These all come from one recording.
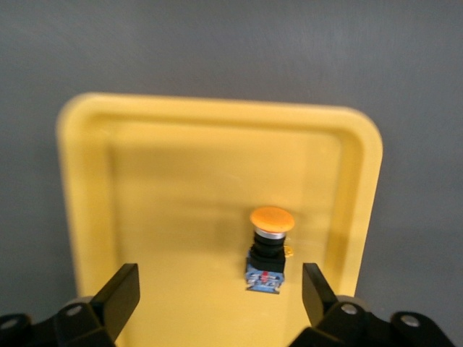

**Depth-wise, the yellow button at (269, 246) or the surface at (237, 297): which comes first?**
the yellow button at (269, 246)

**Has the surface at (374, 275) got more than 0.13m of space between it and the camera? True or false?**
true

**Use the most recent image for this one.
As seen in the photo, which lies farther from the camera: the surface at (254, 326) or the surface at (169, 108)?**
the surface at (254, 326)

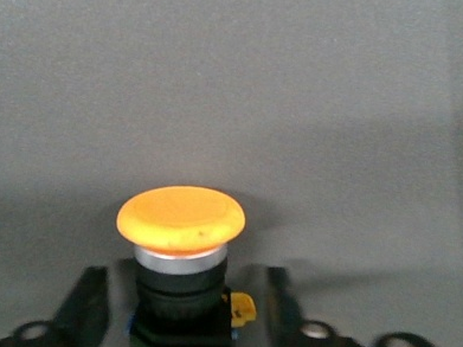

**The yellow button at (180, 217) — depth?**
0.143m

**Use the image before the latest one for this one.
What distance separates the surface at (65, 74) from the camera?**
0.252m

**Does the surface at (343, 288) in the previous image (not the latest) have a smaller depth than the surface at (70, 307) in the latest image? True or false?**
false

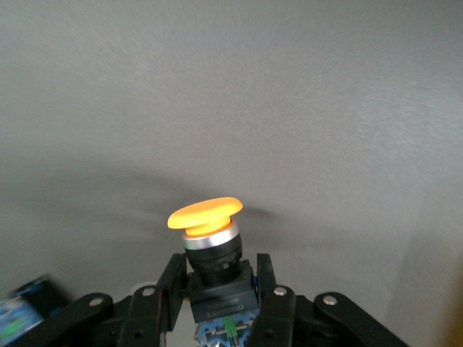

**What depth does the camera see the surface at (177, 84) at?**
0.188m

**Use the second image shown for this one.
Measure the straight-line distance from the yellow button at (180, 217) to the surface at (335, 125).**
0.062m

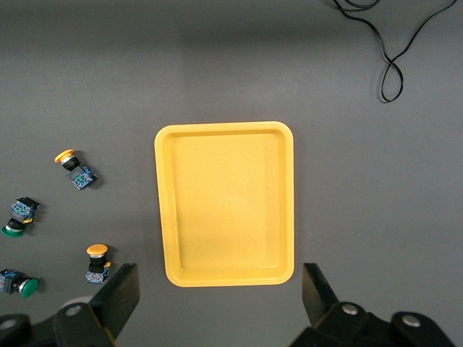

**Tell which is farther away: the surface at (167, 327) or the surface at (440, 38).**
the surface at (167, 327)

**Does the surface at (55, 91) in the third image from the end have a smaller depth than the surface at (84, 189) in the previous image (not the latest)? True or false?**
true

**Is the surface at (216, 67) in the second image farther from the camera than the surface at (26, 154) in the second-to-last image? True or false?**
false

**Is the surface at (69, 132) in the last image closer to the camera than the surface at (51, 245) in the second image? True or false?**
false

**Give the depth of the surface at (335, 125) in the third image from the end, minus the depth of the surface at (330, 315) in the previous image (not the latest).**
0.060m

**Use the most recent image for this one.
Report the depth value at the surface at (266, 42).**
0.533m

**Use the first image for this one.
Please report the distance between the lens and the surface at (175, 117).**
0.227m

